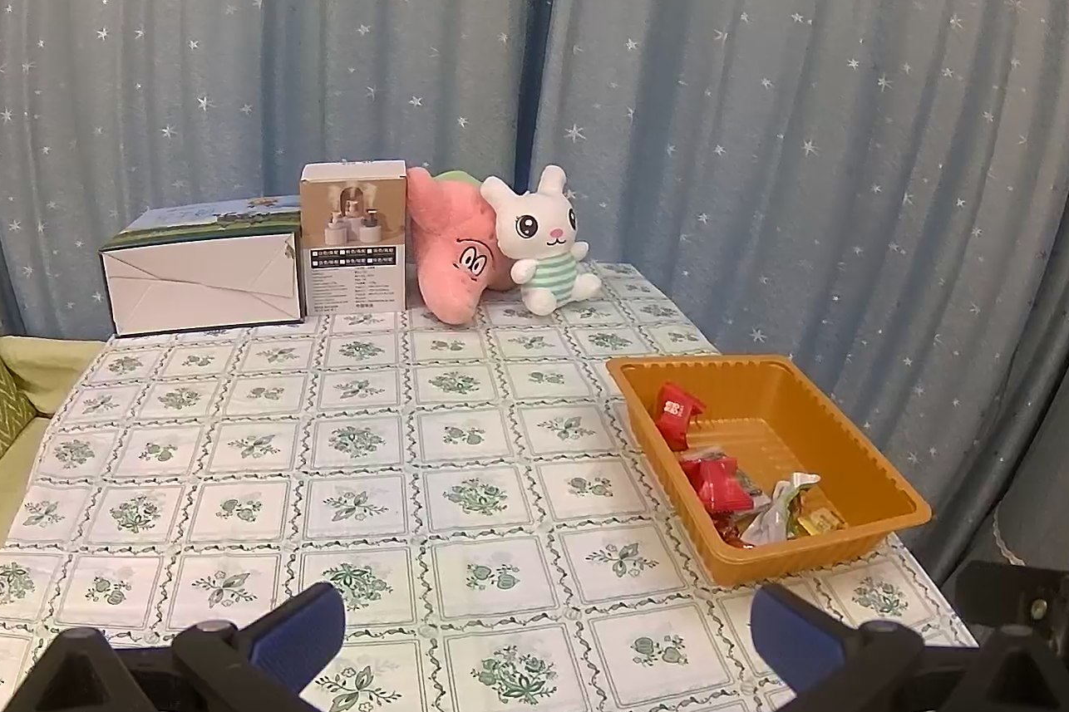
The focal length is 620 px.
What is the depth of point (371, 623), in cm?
40.1
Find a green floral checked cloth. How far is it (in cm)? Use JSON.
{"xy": [466, 481], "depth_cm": 53.1}
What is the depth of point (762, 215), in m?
1.007
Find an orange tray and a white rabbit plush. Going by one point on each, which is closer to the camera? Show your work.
Orange tray: pixel (766, 414), depth ≈ 65.1 cm
White rabbit plush: pixel (535, 226), depth ≈ 75.2 cm
Depths: 65.1 < 75.2
Closer: orange tray
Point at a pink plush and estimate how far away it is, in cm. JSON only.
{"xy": [452, 223], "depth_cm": 76.4}
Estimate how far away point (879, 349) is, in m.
1.175
